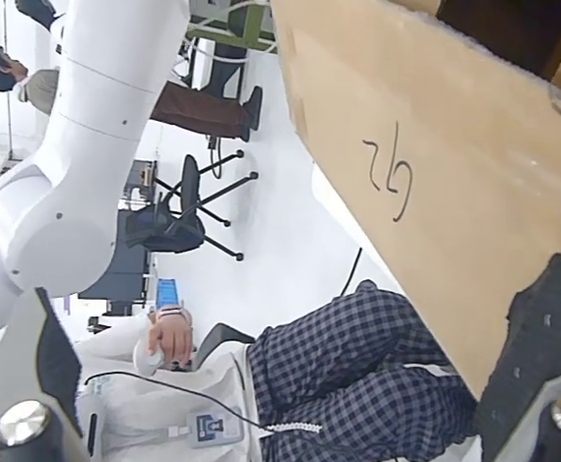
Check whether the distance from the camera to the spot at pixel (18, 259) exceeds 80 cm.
No

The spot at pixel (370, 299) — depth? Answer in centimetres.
The depth is 87.1 cm.

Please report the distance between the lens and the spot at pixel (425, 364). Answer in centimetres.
I'd say 83.8 cm.

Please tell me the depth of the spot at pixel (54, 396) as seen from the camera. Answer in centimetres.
The depth is 9.1 cm.

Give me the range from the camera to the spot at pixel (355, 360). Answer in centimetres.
I'd say 86.1 cm.

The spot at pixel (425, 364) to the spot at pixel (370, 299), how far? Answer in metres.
About 0.157 m.

